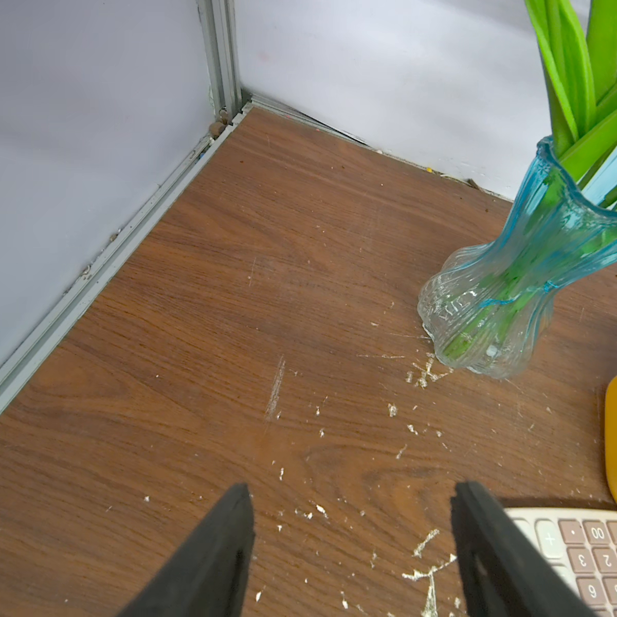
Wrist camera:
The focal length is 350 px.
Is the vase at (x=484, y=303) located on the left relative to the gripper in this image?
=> No.
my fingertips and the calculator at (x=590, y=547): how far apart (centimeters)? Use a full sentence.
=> The calculator at (x=590, y=547) sits 27.8 cm from the gripper's fingertips.
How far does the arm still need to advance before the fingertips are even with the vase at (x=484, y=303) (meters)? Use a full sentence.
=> Depth-wise, along the approach, the vase at (x=484, y=303) lies in front of the fingers by 0.185 m.
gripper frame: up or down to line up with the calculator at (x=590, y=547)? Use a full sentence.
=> To aim directly at the calculator at (x=590, y=547), the end effector must shift, in its own frame, down.
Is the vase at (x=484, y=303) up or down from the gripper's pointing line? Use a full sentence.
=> In gripper coordinates, the vertical direction toward the vase at (x=484, y=303) is down.
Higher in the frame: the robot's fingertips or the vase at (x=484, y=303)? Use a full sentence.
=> In the frame, the vase at (x=484, y=303) appears higher than the robot's fingertips.
